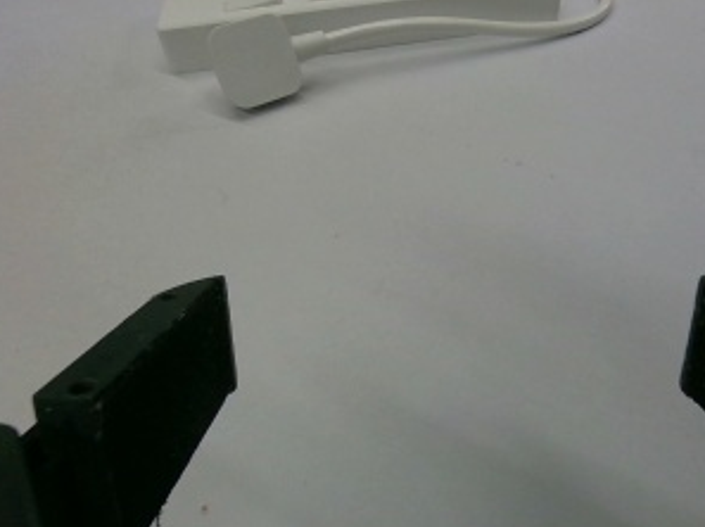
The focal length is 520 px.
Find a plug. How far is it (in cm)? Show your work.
Pixel: (257, 55)
Edges: (217, 72), (329, 41)
Span in the image = √((329 − 217)² + (72 − 41)²) = 116 px
Real span ≈ 5.4 cm
Depth = focal length × real span ÷ span in the image = 520 × 5.4 ÷ 116 = 24.2 cm
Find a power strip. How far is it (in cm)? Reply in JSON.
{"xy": [316, 3], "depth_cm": 26.3}
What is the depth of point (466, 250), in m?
0.179
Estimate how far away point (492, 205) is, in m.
0.194
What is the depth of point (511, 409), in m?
0.140
